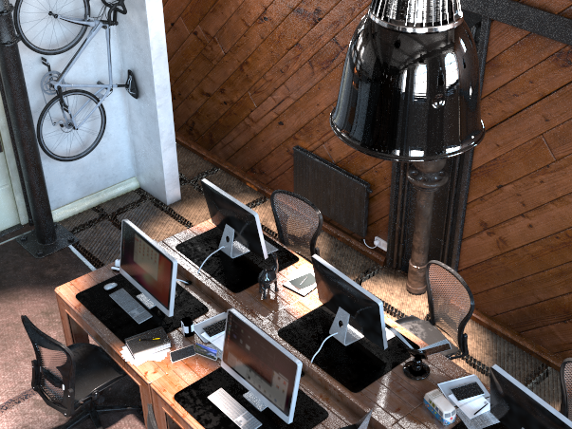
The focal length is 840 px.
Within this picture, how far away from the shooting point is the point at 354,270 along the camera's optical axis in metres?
8.05

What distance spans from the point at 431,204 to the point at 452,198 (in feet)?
0.64

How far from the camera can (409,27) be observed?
216 cm

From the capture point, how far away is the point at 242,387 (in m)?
5.76

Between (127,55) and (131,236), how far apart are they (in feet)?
8.74

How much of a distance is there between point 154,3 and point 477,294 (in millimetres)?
3967

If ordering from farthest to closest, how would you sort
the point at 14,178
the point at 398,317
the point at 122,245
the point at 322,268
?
the point at 14,178, the point at 398,317, the point at 122,245, the point at 322,268

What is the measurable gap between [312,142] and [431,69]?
613 cm

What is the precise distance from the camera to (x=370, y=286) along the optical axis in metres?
7.86

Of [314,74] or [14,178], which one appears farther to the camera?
[14,178]

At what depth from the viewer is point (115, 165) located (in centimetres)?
907

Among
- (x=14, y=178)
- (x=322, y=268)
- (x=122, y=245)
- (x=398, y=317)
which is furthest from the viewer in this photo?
(x=14, y=178)

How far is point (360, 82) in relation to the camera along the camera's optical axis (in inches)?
89.0

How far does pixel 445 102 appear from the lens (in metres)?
2.22

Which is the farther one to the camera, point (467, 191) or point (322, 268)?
point (467, 191)

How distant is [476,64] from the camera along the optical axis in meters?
2.27

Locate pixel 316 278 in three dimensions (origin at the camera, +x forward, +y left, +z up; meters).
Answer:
(6.20, -0.23, -0.47)

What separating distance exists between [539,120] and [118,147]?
15.2 feet

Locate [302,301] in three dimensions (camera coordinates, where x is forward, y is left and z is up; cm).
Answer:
(653, -13, -67)

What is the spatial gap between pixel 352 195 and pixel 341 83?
564cm

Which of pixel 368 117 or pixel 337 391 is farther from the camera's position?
pixel 337 391

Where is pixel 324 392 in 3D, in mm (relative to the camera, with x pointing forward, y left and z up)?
(5714, -266, -1214)

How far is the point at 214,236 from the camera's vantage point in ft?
23.8
